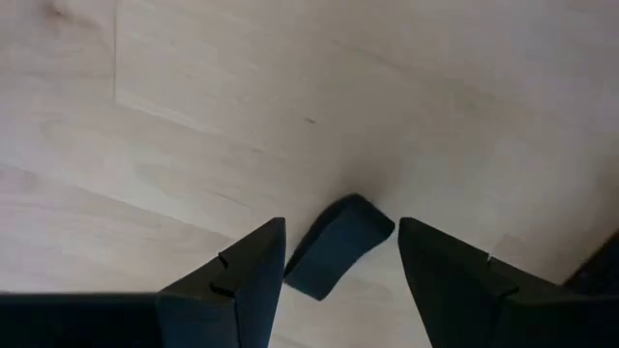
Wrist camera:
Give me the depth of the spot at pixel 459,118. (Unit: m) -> Somewhere near 0.109 m.
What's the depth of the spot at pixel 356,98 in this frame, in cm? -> Somewhere near 11.1 cm.
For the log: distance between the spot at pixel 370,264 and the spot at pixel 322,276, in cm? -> I'd say 2.7 cm.
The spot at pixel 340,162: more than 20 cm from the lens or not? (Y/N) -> N.
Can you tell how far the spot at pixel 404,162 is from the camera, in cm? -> I'd say 11.9 cm.
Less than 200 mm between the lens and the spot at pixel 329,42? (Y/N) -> Y.
